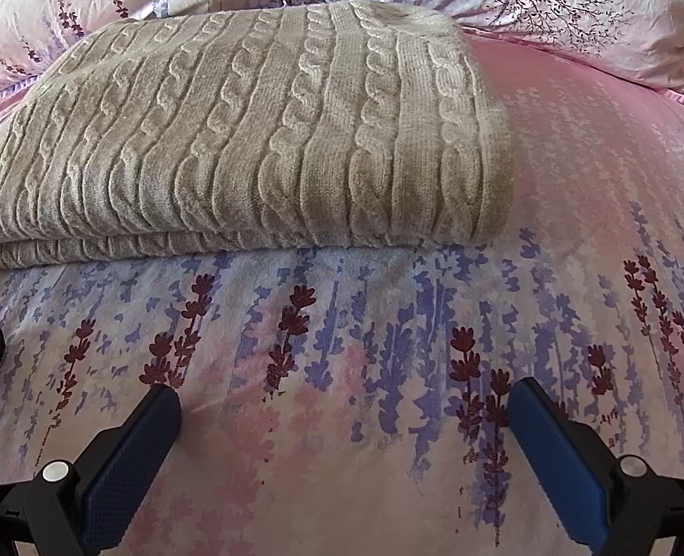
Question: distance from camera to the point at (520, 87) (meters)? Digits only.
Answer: 0.228

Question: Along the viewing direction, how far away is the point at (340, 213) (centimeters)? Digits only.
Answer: 10.7

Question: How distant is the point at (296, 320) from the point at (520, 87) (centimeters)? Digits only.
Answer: 22.3

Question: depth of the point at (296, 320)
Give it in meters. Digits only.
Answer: 0.130

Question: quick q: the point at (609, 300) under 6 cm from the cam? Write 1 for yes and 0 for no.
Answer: 0

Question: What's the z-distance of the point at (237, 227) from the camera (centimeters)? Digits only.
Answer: 11.4

